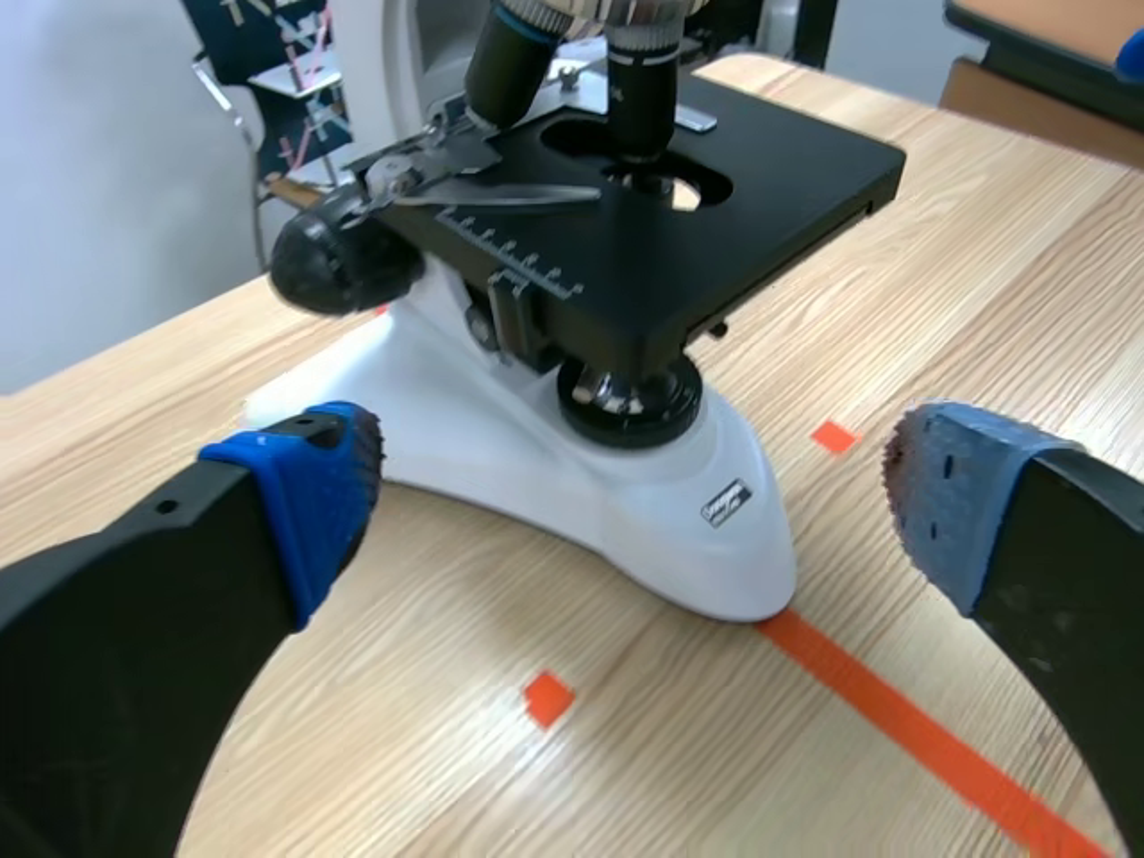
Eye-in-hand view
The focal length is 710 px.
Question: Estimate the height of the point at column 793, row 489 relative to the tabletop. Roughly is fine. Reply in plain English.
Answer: Measured up from the tabletop, the point at column 793, row 489 is at 0 inches.

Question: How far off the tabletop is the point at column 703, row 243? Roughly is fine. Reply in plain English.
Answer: The point at column 703, row 243 is 7 inches above the tabletop.

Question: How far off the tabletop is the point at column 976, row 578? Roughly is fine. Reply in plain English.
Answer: Relative to the tabletop, the height of the point at column 976, row 578 is 8 inches.

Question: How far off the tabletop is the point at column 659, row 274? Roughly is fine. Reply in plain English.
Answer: Relative to the tabletop, the height of the point at column 659, row 274 is 7 inches.

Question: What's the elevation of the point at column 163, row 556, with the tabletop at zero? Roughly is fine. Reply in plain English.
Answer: Relative to the tabletop, the height of the point at column 163, row 556 is 10 inches.

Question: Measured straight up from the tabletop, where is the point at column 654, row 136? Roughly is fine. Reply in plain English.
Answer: Relative to the tabletop, the height of the point at column 654, row 136 is 8 inches.

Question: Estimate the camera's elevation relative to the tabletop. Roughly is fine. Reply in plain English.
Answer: The lens's height over the tabletop is 12 inches.

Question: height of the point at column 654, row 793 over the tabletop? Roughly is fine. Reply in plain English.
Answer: Relative to the tabletop, the height of the point at column 654, row 793 is 0 inches.

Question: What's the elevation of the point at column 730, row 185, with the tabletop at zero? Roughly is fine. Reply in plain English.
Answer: Measured up from the tabletop, the point at column 730, row 185 is at 7 inches.

